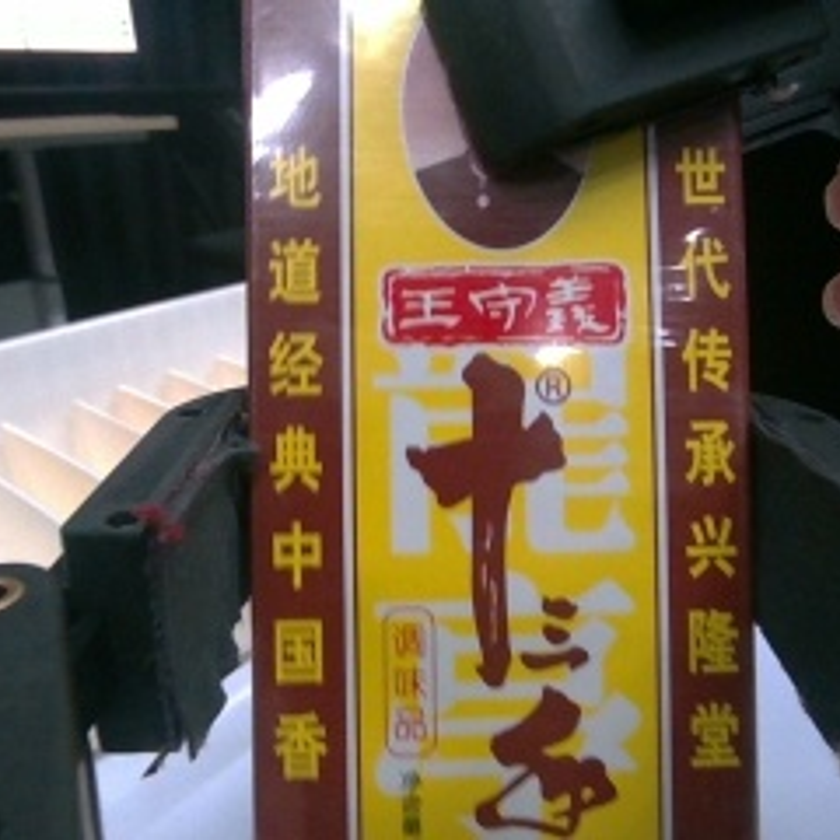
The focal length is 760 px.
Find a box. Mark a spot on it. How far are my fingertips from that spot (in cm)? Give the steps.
Where the fingertips would meet: at (484, 471), depth ≈ 11.4 cm
Box: at (498, 355), depth ≈ 8.3 cm
Ahead = object depth − fingertip depth = 8.3 − 11.4 = -3.1 cm
Right of the fingertips ≈ -0.1 cm
Down from the fingertips ≈ -1.5 cm
Total distance = √(ahead² + right² + down²) = √((-3.1)² + (-0.1)² + (-1.5)²) = 3.4 cm
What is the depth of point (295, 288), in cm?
8.5
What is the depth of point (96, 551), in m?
0.064
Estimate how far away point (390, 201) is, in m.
0.084
